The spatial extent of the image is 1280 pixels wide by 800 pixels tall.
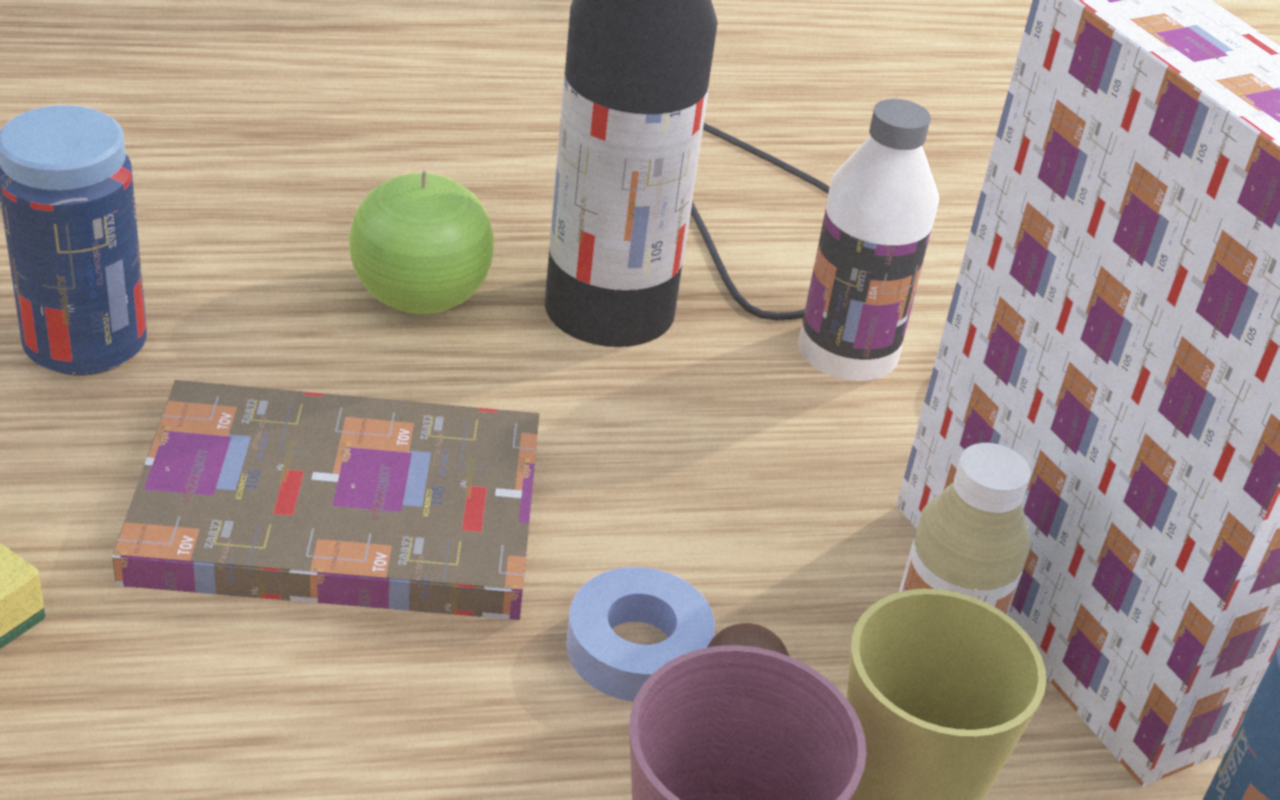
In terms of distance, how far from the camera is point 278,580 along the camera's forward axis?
800 millimetres

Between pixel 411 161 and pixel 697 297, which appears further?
pixel 411 161

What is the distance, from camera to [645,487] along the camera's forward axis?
0.90m

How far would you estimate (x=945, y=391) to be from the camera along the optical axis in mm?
841

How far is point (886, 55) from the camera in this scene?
1288 mm

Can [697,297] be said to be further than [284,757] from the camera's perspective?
Yes

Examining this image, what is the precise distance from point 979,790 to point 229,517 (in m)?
0.36

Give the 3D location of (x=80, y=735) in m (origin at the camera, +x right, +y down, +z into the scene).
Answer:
(-0.236, 0.141, 0.737)

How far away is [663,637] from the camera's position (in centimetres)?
81.6

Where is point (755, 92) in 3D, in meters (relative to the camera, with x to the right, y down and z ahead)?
(0.081, -0.215, 1.225)

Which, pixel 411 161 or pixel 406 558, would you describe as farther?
pixel 411 161

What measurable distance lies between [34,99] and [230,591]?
1.526 ft

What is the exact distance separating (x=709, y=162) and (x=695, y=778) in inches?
21.17

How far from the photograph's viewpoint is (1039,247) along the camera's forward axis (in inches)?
29.70

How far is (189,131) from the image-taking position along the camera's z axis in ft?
3.64

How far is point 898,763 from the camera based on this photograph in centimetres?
67.9

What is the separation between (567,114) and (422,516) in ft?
0.75
